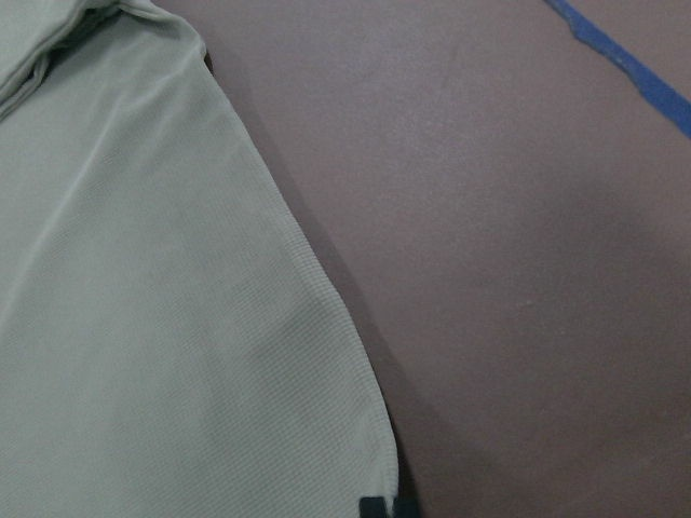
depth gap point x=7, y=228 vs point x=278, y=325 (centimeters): 9.4
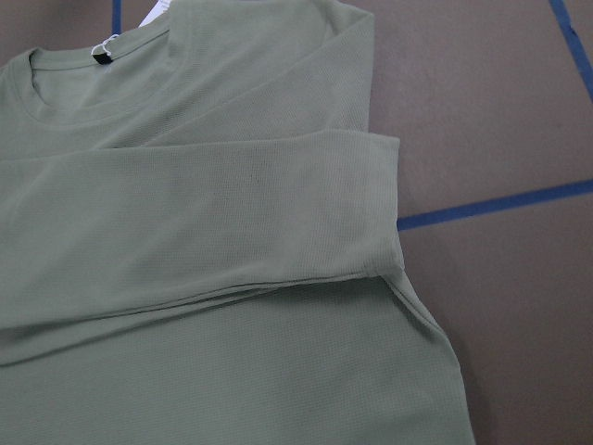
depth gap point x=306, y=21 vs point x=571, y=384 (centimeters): 12.6
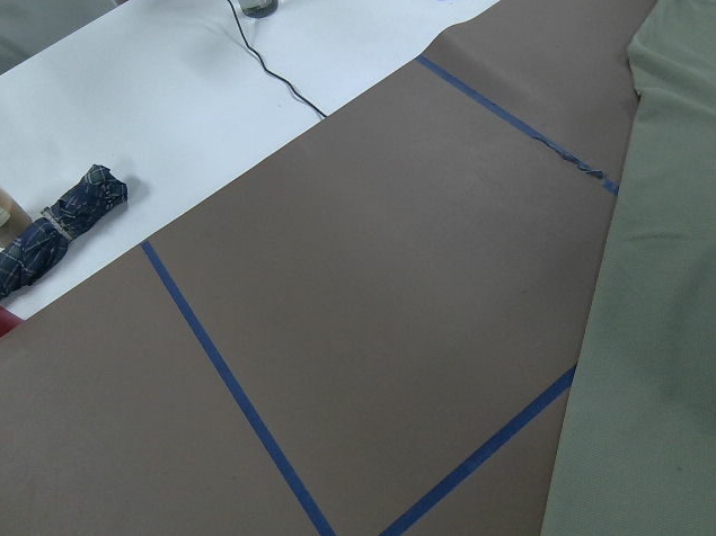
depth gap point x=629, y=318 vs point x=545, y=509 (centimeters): 6.0
